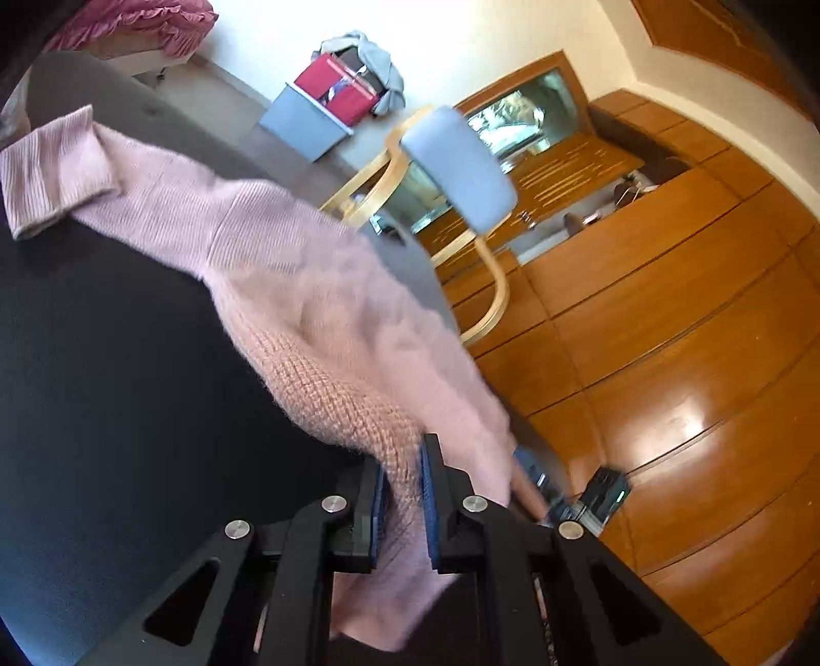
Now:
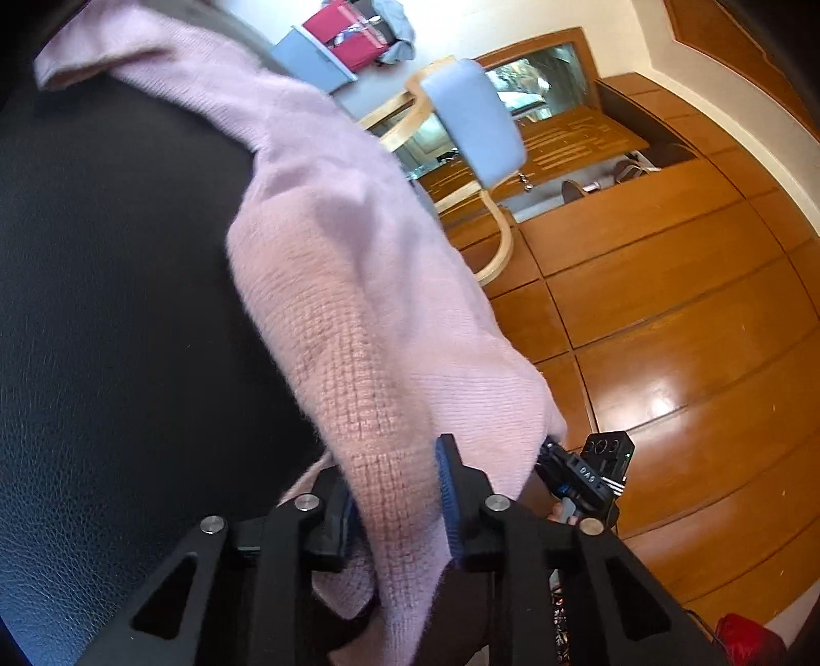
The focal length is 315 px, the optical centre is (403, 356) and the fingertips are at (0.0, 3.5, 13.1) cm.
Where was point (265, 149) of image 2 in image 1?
[209, 274]
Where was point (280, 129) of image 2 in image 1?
[223, 250]
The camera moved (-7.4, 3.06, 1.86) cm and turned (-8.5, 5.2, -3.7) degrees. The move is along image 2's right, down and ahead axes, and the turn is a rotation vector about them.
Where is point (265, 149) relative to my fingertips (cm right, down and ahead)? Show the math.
Match in image 1: (209, 274)
Lens distortion: too large to triangulate
Estimated depth: about 15.6 cm
Right of the camera: about -8.9 cm
Down from the camera: about -13.4 cm
From the fingertips = (right, down, depth) - fingertips = (-8.9, -13.4, 15.6) - (0.0, 3.5, 13.1) = (-8.9, -16.9, 2.5) cm
Between the fingers? no
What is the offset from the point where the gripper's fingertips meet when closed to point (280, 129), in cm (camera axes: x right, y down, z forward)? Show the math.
Match in image 1: (223, 250)
Lens distortion: too large to triangulate
Estimated depth: about 16.9 cm
Right of the camera: about -8.8 cm
Down from the camera: about -16.3 cm
From the fingertips = (right, down, depth) - fingertips = (-8.8, -16.3, 16.9) - (0.0, 3.5, 13.1) = (-8.8, -19.8, 3.8) cm
Between the fingers? no
